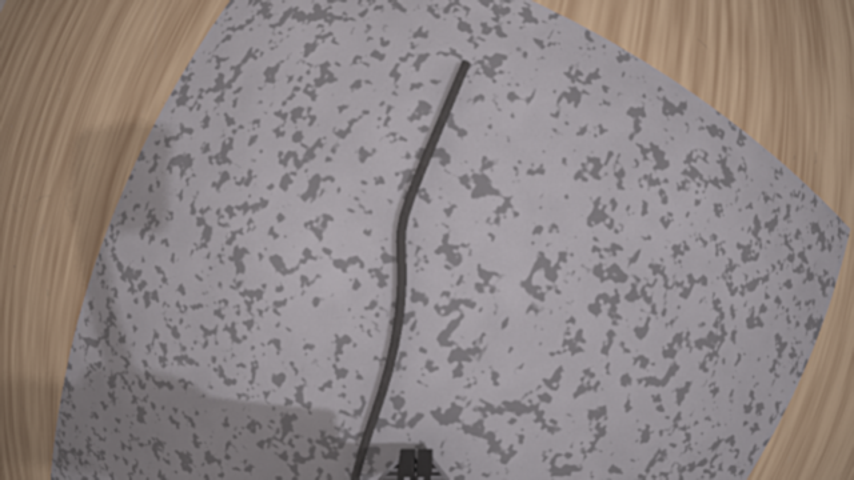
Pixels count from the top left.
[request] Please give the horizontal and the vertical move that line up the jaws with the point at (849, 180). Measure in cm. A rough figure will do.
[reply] 24 cm right; 12 cm up.
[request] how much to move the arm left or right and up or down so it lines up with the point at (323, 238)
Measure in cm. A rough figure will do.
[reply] 4 cm left; 8 cm up.
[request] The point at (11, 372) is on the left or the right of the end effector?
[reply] Left.
